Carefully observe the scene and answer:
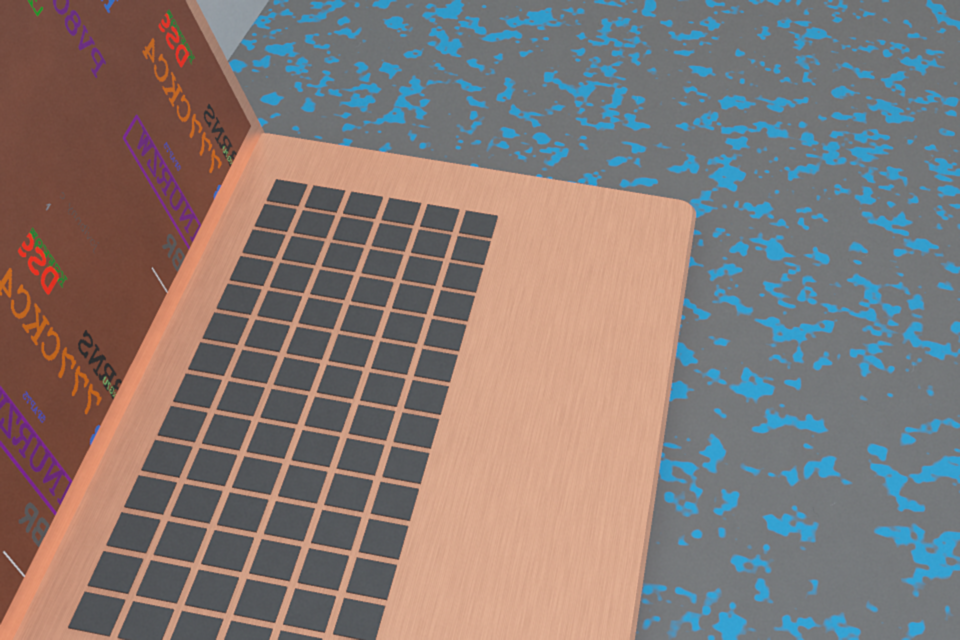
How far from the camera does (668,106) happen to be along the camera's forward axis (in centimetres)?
80.5

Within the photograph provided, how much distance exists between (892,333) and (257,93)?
1.157 ft

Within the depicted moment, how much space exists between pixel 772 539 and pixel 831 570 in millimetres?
26

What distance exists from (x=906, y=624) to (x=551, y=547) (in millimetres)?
141

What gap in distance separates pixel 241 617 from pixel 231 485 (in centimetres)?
6.3

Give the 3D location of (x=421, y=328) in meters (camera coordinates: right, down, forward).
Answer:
(-0.026, 0.004, 0.660)

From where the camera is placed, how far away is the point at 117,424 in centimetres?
61.4

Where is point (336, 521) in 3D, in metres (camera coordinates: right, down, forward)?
(-0.056, 0.079, 0.583)

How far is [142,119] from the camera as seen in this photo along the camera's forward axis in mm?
653

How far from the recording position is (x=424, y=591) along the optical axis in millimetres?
563

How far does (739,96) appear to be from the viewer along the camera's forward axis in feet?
2.670

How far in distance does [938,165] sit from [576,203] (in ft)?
0.662

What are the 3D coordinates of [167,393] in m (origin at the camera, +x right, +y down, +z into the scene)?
(-0.132, 0.031, 0.628)

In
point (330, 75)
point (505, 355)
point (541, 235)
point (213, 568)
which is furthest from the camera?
point (330, 75)

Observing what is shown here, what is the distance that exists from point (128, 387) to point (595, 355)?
0.201 metres

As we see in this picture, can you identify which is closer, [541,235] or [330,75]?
[541,235]

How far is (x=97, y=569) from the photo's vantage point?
1.845 ft

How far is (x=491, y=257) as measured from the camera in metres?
0.696

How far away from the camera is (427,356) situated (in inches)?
25.51

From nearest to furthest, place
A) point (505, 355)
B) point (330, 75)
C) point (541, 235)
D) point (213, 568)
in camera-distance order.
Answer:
point (213, 568)
point (505, 355)
point (541, 235)
point (330, 75)

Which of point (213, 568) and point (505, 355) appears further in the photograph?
point (505, 355)

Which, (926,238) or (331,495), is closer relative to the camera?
(331,495)

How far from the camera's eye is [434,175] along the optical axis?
736 millimetres
